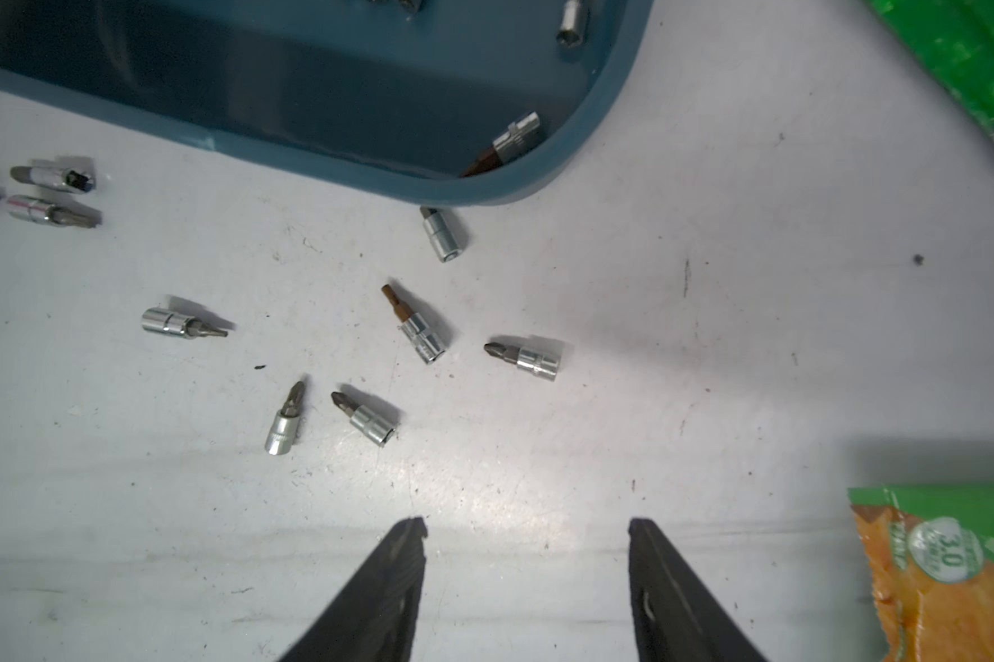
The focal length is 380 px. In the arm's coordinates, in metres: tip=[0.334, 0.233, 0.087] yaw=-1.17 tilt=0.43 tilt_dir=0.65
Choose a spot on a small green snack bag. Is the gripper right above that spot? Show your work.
Small green snack bag: pixel (972, 553)
Spot straight below the gripper: (549, 438)
Gap right in the image: about 0.146 m
Gap up in the image: about -0.023 m
Image right, in the arm's axes = (cos(yaw), sin(yaw)) = (cos(-1.17), sin(-1.17)) = (0.390, -0.921)
Image up, in the arm's axes = (-sin(yaw), cos(yaw)) = (0.921, 0.390)
Move = gap right * image right + gap up * image up = 0.146 * (0.390, -0.921) + (-0.023) * (0.921, 0.390) = (0.036, -0.143) m
New position = tip + move = (0.334, 0.233) + (0.036, -0.143) = (0.370, 0.090) m
Distance to move = sqrt(0.036^2 + (-0.143)^2) = 0.147 m
Lined up (within 0.02 m)? 0.147 >= 0.02, so no
